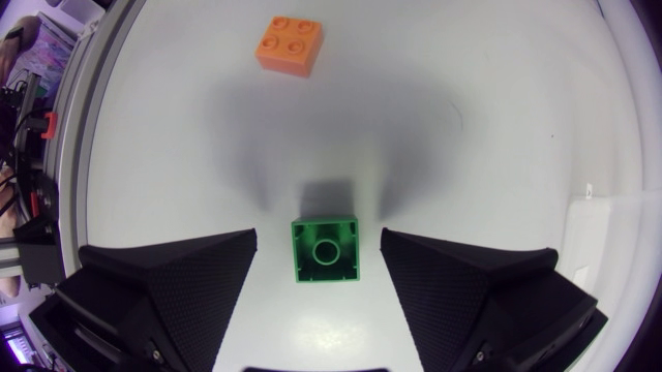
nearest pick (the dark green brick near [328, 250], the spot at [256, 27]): dark green brick near [328, 250]
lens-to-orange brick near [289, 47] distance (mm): 117
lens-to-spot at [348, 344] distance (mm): 125
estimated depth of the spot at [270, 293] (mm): 130
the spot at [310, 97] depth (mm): 135
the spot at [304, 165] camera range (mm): 133
